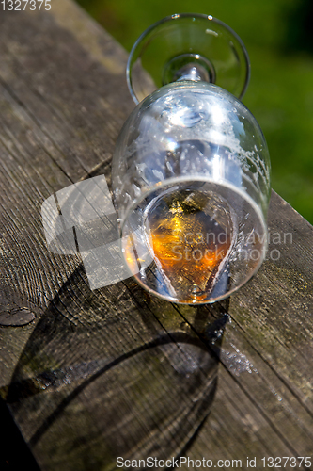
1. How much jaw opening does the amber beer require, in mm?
about 40 millimetres
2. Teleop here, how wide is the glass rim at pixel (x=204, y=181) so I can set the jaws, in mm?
about 62 millimetres
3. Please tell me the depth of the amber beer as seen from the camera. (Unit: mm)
about 286 millimetres
